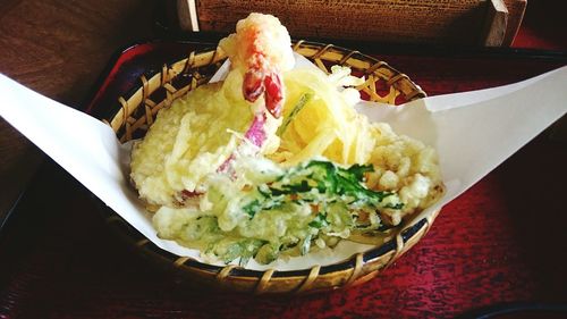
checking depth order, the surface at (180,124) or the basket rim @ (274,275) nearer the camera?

basket rim @ (274,275)

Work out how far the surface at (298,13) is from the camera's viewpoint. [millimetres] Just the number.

653

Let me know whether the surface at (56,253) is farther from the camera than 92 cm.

No.

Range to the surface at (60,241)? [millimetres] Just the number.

508

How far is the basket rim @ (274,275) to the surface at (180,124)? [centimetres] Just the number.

12.3

